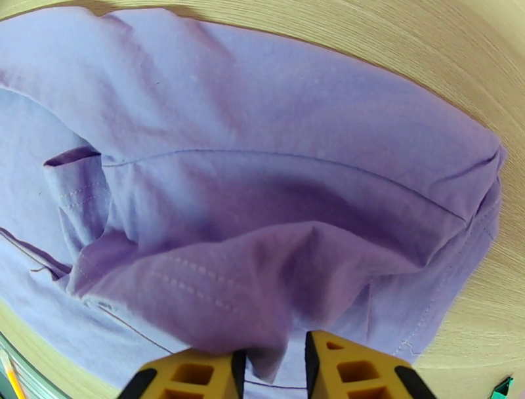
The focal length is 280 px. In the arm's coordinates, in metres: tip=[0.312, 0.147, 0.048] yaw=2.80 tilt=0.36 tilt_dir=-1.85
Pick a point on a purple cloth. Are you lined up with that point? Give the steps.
Purple cloth: pixel (239, 189)
Going straight down, the gripper lands at: (278, 302)
Offset right in the image ≈ -0.017 m
Offset up in the image ≈ 0.052 m
Image right, in the arm's axes = (cos(yaw), sin(yaw)) = (cos(2.80), sin(2.80)) = (-0.942, 0.335)
Image up, in the arm's axes = (-sin(yaw), cos(yaw)) = (-0.335, -0.942)
Move = offset right · image right + offset up · image up = -0.017 · (-0.942, 0.335) + 0.052 · (-0.335, -0.942) = (-0.001, -0.055) m
Goal = tip + move = (0.312, 0.147) + (-0.001, -0.055) = (0.311, 0.092) m
Distance to move = √((-0.001)² + (-0.055)²) = 0.055 m
Lined up (within 0.02 m)? 0.055 ≥ 0.02, so no
